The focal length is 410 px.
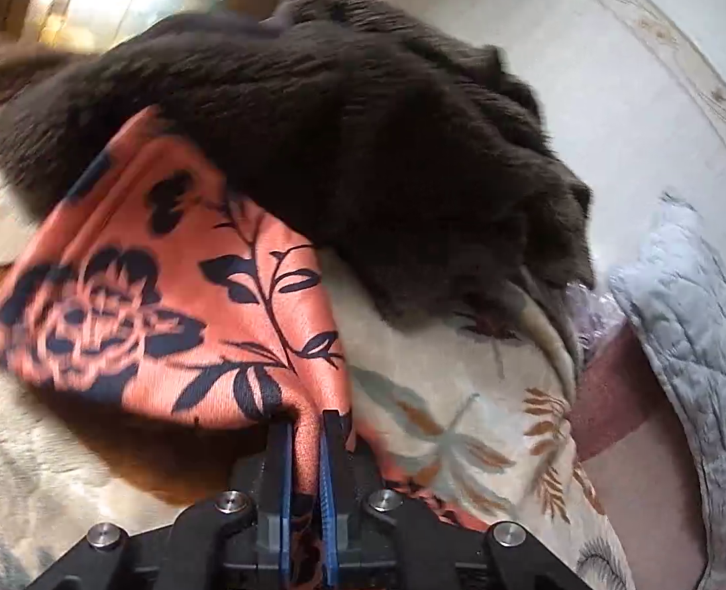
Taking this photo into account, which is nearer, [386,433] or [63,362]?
[63,362]

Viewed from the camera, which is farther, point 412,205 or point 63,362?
point 412,205

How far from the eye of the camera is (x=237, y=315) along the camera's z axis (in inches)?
5.07

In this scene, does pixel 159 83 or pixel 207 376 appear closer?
pixel 207 376

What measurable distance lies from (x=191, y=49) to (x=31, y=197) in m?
0.099

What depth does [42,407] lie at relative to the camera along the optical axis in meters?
0.107

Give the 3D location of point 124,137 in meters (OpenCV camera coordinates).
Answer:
(-0.081, -0.058, 0.118)

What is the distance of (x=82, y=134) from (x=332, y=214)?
154 mm

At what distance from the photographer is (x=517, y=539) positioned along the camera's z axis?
0.063 meters

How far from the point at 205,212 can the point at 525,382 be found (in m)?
0.348

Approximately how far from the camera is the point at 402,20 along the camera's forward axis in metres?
0.304

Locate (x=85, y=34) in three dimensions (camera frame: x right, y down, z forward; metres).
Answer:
(-0.438, -0.454, 0.456)

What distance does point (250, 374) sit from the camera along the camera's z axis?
0.111 m

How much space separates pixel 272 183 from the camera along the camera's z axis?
20.4 cm

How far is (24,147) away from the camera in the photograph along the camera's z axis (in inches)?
4.79

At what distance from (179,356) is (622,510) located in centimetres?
65.2

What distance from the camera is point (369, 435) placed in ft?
0.694

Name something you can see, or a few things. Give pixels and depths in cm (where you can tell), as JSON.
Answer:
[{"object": "dark brown fleece garment", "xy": [334, 146], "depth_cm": 20.1}, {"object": "grey quilted pillow", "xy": [711, 392]}]
